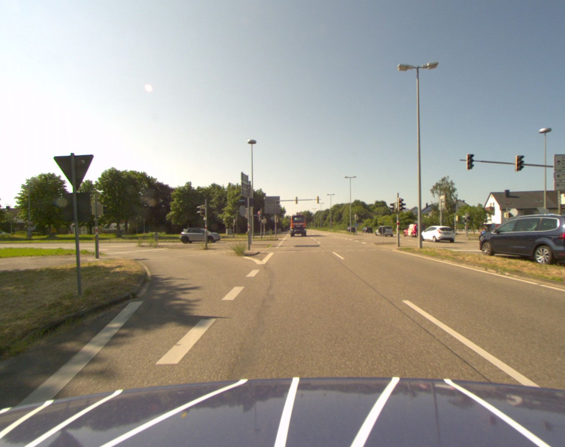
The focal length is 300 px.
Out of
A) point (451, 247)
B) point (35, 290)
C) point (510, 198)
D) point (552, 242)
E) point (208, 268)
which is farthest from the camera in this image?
point (510, 198)

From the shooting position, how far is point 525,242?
32.7 feet

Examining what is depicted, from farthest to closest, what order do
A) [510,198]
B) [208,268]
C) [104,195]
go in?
[510,198]
[104,195]
[208,268]

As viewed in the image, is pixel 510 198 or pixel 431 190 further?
pixel 510 198

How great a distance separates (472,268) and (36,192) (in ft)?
202

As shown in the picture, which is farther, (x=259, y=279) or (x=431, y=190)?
(x=431, y=190)

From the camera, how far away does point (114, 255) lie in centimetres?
2037

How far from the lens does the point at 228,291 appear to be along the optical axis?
7.80m

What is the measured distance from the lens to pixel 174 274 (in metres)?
11.0

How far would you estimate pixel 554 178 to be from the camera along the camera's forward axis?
20.8 metres

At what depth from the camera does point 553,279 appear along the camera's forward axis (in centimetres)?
713

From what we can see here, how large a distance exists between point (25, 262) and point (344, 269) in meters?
16.7

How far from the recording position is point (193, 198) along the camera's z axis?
5387cm

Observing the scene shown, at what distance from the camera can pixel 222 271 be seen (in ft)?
37.5

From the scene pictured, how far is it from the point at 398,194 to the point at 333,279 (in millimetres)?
12790

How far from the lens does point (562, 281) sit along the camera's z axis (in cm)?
682

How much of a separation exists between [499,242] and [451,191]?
6214 cm

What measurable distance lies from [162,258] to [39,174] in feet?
157

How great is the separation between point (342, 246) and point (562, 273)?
47.7 feet

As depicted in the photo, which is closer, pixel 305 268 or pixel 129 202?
pixel 305 268

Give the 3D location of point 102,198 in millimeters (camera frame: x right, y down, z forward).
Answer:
(-30144, -4155, 51482)

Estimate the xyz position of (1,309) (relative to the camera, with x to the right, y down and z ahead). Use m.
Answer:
(-5.66, 1.74, 6.21)

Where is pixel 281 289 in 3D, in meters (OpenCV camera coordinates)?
(-0.03, 1.77, 7.86)
